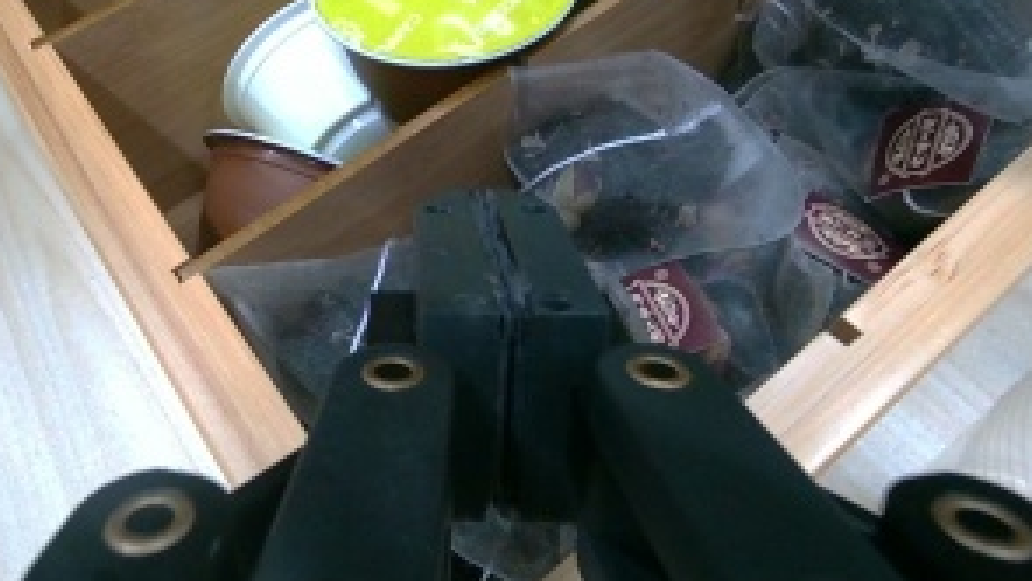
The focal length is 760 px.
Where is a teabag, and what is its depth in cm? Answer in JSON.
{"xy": [638, 148], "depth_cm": 13.9}
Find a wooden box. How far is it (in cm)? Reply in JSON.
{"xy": [110, 19], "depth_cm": 16.1}
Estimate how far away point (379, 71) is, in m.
0.14
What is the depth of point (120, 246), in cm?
12.6
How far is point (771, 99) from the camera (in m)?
0.17
